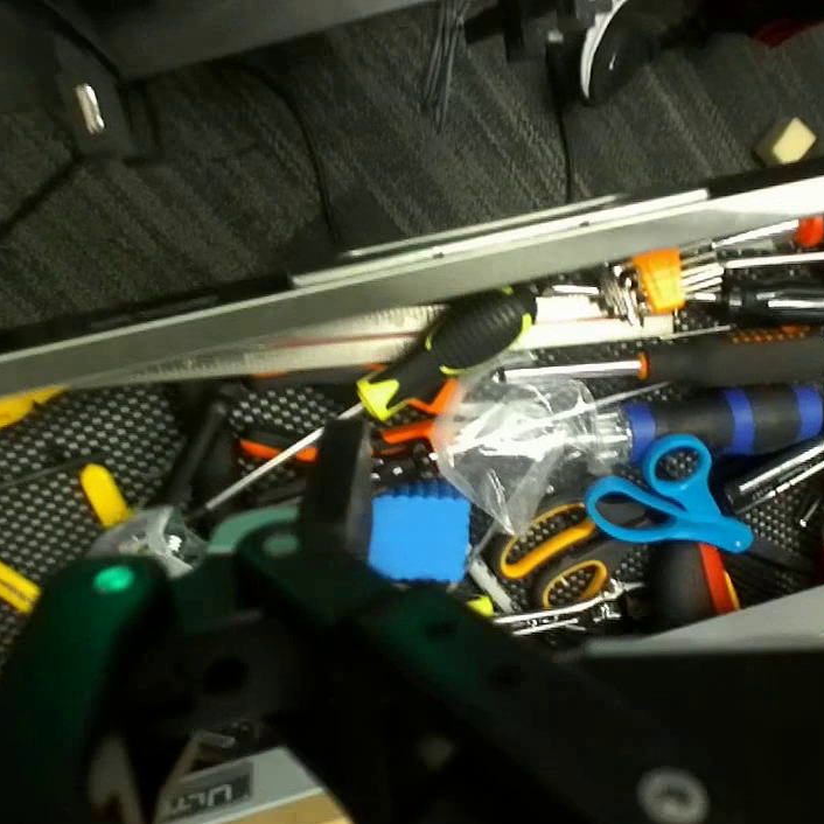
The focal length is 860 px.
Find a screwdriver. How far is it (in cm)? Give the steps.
Location: (486, 322)
Edges: (359, 398), (533, 295)
Apparent size = sqrt((533 - 359)^2 + (398 - 295)^2) = 202 px
Actual size ≈ 10.6 cm
Distance from the camera = focal length * actual size / apparent size = 860 * 10.6 / 202 = 45.1 cm
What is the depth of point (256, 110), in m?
1.146
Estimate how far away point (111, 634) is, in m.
0.095
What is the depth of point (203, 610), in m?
0.111
